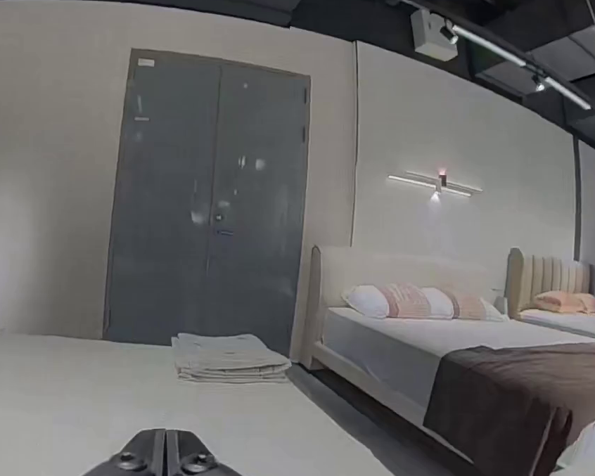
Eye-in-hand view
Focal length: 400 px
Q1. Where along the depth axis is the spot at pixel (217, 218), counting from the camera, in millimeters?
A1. roughly 2881 mm

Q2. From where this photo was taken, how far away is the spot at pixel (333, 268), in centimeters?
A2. roughly 299.4 cm

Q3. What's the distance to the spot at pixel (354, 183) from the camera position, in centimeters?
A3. roughly 331.1 cm

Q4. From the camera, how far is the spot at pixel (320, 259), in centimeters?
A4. roughly 299.6 cm

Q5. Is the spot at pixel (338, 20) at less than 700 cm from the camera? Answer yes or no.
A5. yes

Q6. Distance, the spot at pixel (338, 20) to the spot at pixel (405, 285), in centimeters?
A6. roughly 237.0 cm

